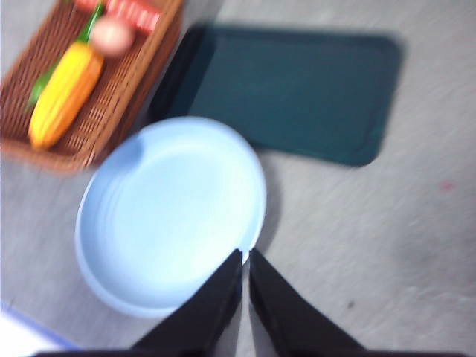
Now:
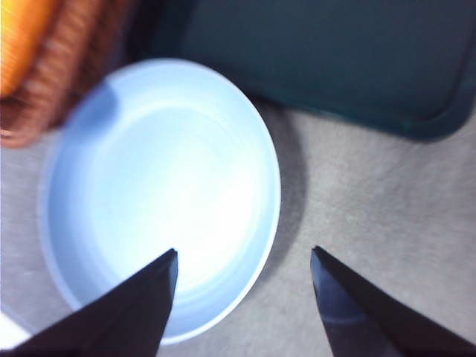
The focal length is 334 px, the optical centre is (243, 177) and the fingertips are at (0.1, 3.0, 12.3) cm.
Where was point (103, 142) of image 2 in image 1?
[132, 173]
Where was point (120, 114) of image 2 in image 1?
[145, 156]
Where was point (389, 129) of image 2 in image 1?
[332, 160]
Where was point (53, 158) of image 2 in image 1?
[94, 184]
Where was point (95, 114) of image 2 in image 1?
[127, 155]
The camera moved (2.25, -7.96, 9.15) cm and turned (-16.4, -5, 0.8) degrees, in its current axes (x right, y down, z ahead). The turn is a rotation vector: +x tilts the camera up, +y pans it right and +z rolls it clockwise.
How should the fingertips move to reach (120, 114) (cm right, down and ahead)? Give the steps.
Match in image 1: (145, 156)
Lens distortion: small
Without the rotation = (145, 156) rotated by (16.4, 5, -0.8) degrees = (170, 58)
Disparity in y = 58 - 114 = -56 px
Pixels from centre = 58 - 177 = -119 px
Depth = (focal length * move down - pixels from centre * move ahead) / disparity = (334 * (-7.96) - (-119) * 9.15) / (-56) = (-2658.64 - (-1088.85)) / (-56) = -1569.79 / (-56) = 28.0 cm
Right of the camera = (x - centre x) * depth / focal length = (120 - 243) * 28.0 / 334 = -10.3 cm
Down from the camera = (y - centre y) * depth / focal length = (114 - 177) * 28.0 / 334 = -5.3 cm
Offset = (right, down, depth) - fingertips = (-10.3, -5.3, 28.0) - (0.1, 3.0, 12.3) = (-10.4, -8.3, 15.7) cm
Would the fingertips close on that exact spot? no
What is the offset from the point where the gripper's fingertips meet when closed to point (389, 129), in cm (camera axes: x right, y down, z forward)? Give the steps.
Match in image 1: (332, 160)
Lens distortion: small
Without the rotation = (332, 160) rotated by (16.4, 5, -0.8) degrees = (370, 56)
Disparity in y = 56 - 129 = -73 px
Pixels from centre = 56 - 177 = -121 px
Depth = (focal length * move down - pixels from centre * move ahead) / disparity = (334 * (-7.96) - (-121) * 9.15) / (-73) = (-2658.64 - (-1107.15)) / (-73) = -1551.49 / (-73) = 21.3 cm
Right of the camera = (x - centre x) * depth / focal length = (389 - 243) * 21.3 / 334 = 9.3 cm
Down from the camera = (y - centre y) * depth / focal length = (129 - 177) * 21.3 / 334 = -3.1 cm
Offset = (right, down, depth) - fingertips = (9.3, -3.1, 21.3) - (0.1, 3.0, 12.3) = (9.2, -6.1, 9.0) cm
Would the fingertips close on that exact spot? no
